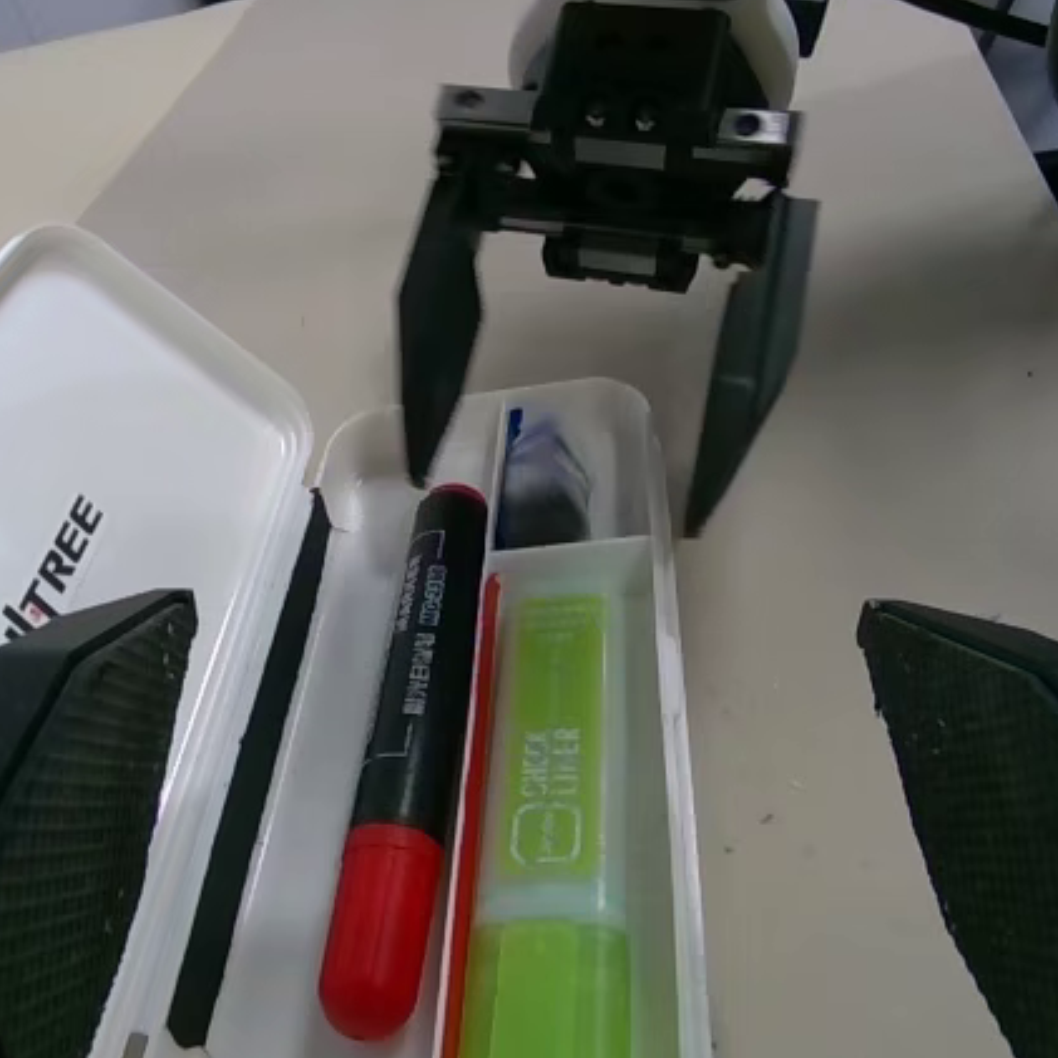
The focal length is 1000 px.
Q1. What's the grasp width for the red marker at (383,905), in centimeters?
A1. 1.8 centimeters

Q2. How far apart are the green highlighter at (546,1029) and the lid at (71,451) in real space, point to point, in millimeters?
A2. 141 millimeters or so.

